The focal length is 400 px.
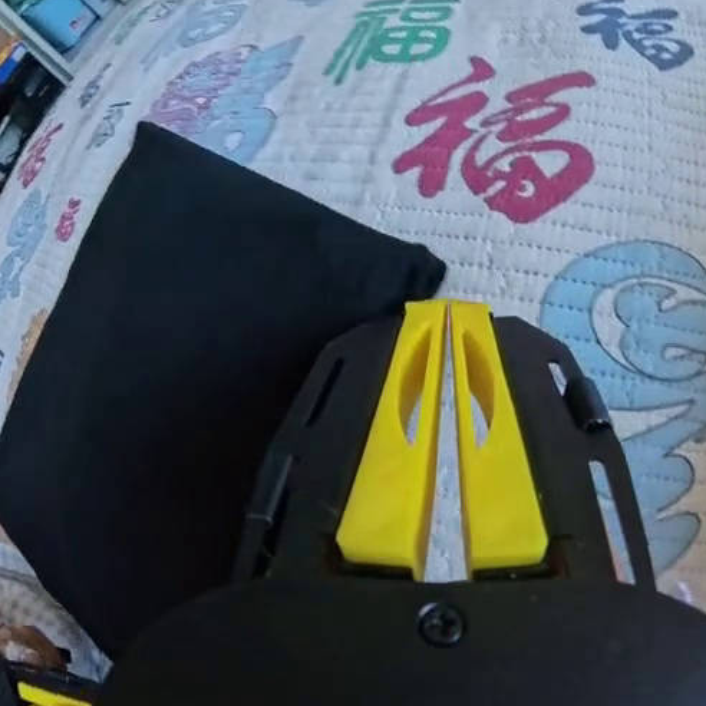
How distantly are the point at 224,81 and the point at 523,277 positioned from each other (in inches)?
13.77

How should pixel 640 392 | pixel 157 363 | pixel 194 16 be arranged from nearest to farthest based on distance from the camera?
1. pixel 640 392
2. pixel 157 363
3. pixel 194 16

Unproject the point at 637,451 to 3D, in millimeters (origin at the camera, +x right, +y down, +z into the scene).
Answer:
(129, 50, 153)

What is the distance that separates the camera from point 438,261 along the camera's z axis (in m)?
0.207

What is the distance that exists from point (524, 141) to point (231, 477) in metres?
0.262

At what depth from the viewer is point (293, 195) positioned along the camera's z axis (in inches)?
9.30

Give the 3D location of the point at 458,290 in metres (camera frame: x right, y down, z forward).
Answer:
(0.055, -0.033, 0.204)

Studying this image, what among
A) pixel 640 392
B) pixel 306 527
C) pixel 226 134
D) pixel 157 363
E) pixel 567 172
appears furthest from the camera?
pixel 226 134

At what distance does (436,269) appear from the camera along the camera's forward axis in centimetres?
20.6

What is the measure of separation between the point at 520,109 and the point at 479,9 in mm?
127

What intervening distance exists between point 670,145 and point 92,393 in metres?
0.440

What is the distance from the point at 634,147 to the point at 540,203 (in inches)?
2.85

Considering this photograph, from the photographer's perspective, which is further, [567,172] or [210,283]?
[210,283]

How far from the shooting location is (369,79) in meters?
0.262

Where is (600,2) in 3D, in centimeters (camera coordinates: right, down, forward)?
(17.5, -27.2, 19.2)

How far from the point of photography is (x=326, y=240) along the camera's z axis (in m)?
0.222

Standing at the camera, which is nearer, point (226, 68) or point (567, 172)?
point (567, 172)

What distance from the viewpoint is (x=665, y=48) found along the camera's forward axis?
17.0 centimetres

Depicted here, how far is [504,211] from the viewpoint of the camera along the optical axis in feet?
0.654

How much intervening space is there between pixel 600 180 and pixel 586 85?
7.7cm

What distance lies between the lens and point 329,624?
50 millimetres

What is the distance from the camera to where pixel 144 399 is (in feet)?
0.868

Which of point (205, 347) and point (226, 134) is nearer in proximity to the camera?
point (205, 347)
